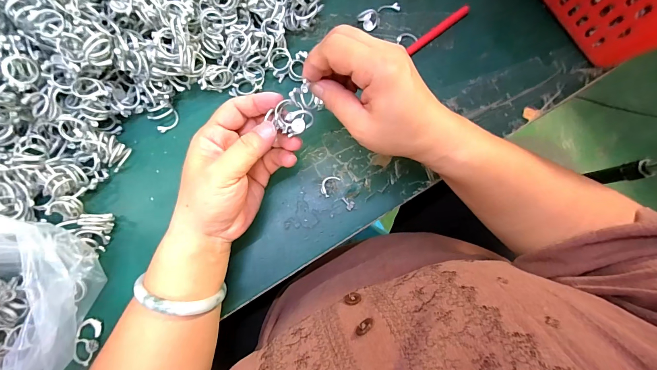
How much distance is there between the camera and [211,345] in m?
0.263

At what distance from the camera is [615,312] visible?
0.176m

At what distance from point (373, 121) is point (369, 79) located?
2.8 centimetres

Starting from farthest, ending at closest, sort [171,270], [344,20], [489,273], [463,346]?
[344,20]
[171,270]
[489,273]
[463,346]

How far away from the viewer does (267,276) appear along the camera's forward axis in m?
0.292

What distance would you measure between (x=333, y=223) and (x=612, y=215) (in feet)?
0.746

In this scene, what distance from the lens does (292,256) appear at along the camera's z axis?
11.65 inches

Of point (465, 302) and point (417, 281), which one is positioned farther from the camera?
point (417, 281)

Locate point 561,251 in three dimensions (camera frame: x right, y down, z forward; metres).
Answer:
(0.187, 0.053, 0.244)

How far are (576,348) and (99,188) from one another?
38.6 centimetres

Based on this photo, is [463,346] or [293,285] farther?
[293,285]

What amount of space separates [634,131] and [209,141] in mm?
1460

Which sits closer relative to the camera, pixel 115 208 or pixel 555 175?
pixel 555 175

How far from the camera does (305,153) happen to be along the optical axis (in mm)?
312

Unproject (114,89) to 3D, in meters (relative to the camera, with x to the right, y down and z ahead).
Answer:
(-0.209, -0.093, 0.298)

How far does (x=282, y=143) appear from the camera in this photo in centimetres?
25.4

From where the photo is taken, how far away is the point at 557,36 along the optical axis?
0.332 m

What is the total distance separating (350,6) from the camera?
0.339 metres

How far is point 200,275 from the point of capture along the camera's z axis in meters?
0.236

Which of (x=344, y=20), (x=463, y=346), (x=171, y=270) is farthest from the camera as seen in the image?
(x=344, y=20)

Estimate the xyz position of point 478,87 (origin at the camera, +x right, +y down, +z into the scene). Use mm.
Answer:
(160, -103, 325)

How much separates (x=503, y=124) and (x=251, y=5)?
0.285 m

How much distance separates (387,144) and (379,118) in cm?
2.0
